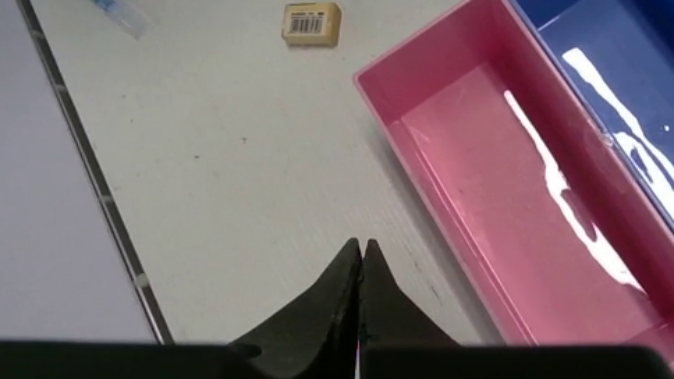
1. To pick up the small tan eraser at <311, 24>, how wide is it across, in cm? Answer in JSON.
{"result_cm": 2.4}
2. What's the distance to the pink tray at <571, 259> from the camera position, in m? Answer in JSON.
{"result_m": 0.269}
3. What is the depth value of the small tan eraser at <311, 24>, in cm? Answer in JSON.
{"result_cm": 32.2}
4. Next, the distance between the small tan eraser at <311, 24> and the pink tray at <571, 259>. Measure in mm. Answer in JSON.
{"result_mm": 197}
